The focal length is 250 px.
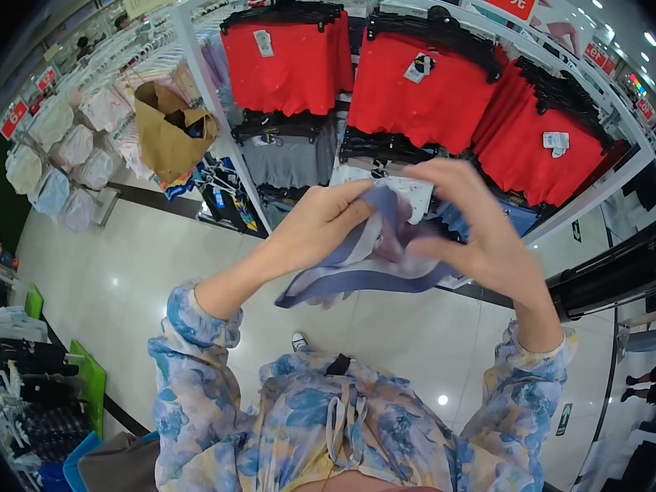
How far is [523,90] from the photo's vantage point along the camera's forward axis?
0.353m

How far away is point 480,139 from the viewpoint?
1.823 feet

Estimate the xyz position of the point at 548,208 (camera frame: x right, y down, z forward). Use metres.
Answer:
(0.740, -0.140, 0.599)

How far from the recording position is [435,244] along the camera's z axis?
0.206m

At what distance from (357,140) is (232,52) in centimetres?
45.5

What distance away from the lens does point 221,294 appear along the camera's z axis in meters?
0.242

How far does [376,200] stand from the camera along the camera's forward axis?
22.0 centimetres

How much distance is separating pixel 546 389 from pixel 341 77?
795 mm

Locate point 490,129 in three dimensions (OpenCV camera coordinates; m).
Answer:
(0.411, -0.306, 0.496)

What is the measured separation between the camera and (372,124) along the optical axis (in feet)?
1.948

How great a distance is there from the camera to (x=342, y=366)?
1.475 ft

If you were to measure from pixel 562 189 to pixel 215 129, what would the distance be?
3.334 ft

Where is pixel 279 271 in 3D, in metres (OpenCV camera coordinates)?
(-0.045, 0.024, 0.232)

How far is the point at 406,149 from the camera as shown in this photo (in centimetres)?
71.5

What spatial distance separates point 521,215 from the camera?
2.177 feet

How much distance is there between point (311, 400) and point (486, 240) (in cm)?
23.9

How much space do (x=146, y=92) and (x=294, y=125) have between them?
48.7cm
